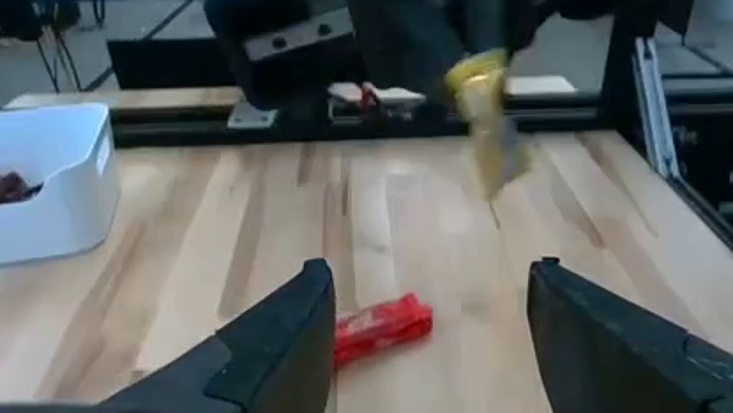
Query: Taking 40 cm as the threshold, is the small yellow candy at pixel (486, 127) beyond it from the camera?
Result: No
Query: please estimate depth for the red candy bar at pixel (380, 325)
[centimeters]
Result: About 37.8 cm
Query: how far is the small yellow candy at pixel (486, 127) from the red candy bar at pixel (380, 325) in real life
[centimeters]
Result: About 21.8 cm
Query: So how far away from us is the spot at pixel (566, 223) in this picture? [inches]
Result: About 19.6 in
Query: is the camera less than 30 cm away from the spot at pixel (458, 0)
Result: Yes
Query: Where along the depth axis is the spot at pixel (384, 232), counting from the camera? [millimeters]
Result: About 494 mm
